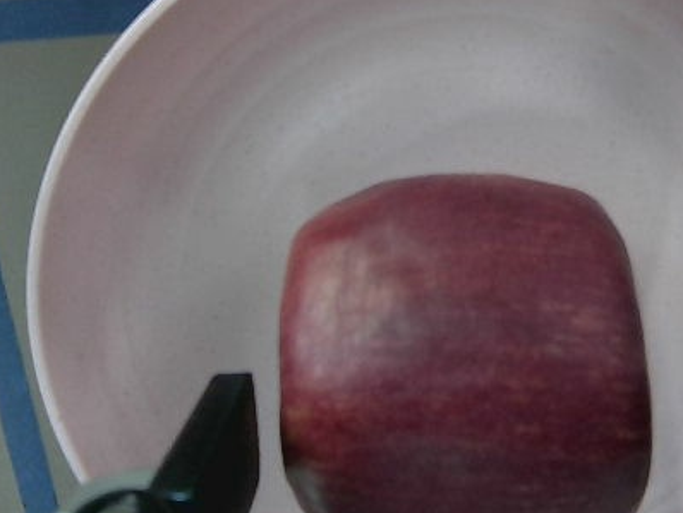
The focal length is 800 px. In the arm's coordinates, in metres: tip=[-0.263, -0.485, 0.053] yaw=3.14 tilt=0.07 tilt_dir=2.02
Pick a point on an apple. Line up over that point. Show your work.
Apple: pixel (464, 378)
Where the gripper would land: (495, 394)
Error right in the picture ≈ -0.007 m
Error up in the picture ≈ 0.019 m
Picture right, in the arm's axes = (cos(yaw), sin(yaw)) = (cos(3.14), sin(3.14)) = (-1.000, 0.002)
Picture up, in the arm's axes = (-sin(yaw), cos(yaw)) = (-0.002, -1.000)
Move = error right × picture right + error up × picture up = -0.007 × (-1.000, 0.002) + 0.019 × (-0.002, -1.000) = (0.007, -0.019) m
Goal = tip + move = (-0.263, -0.485) + (0.007, -0.019) = (-0.256, -0.504) m
Length of the move = √(0.007² + (-0.019)²) = 0.02025 m
Lined up to begin with (within 0.02 m)? 0.02025 ≥ 0.02, so no
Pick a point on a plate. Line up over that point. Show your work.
Plate: pixel (544, 30)
Where the gripper would land: (495, 394)
Error right in the picture ≈ 0.014 m
Error up in the picture ≈ 0.068 m
Picture right, in the arm's axes = (cos(yaw), sin(yaw)) = (cos(3.14), sin(3.14)) = (-1.000, 0.002)
Picture up, in the arm's axes = (-sin(yaw), cos(yaw)) = (-0.002, -1.000)
Move = error right × picture right + error up × picture up = 0.014 × (-1.000, 0.002) + 0.068 × (-0.002, -1.000) = (-0.014, -0.068) m
Goal = tip + move = (-0.263, -0.485) + (-0.014, -0.068) = (-0.277, -0.553) m
Length of the move = √((-0.014)² + (-0.068)²) = 0.069 m
Lined up to begin with (within 0.02 m)? 0.069 ≥ 0.02, so no
